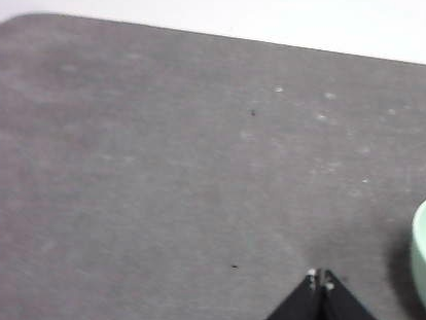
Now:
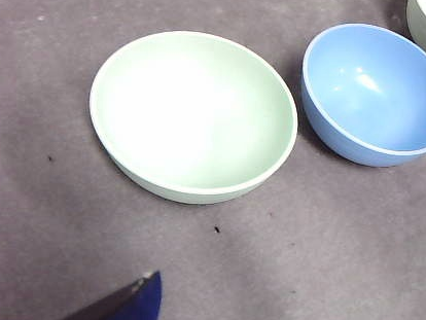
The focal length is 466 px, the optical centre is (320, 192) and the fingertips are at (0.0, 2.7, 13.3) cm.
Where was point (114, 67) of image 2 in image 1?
out of view
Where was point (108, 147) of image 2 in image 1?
out of view
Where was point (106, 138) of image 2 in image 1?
out of view
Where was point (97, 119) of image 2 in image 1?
[422, 243]
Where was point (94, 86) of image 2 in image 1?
[416, 216]
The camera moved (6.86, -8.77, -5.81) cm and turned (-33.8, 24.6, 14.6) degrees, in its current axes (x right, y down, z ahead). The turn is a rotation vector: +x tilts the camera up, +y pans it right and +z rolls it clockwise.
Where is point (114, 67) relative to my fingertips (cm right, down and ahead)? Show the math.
In image 1: out of view, so can't triangulate
Estimated depth: about 32.2 cm
Right of the camera = (x - centre x) * depth / focal length = (114 - 320) * 32.2 / 466 = -14.2 cm
Down from the camera = (y - centre y) * depth / focal length = (67 - 192) * 32.2 / 466 = -8.6 cm
From the fingertips = (right, down, depth) - fingertips = (-14.2, -8.6, 32.2) - (0.0, 2.7, 13.3) = (-14.2, -11.3, 18.9) cm
Is that point where the fingertips would close? no
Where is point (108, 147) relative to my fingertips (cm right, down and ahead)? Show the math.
In image 1: out of view, so can't triangulate
Estimated depth: about 28.9 cm
Right of the camera: about -13.0 cm
Down from the camera: about -2.7 cm
From the fingertips = (right, down, depth) - fingertips = (-13.0, -2.7, 28.9) - (0.0, 2.7, 13.3) = (-13.0, -5.4, 15.6) cm
Is that point where the fingertips would close? no
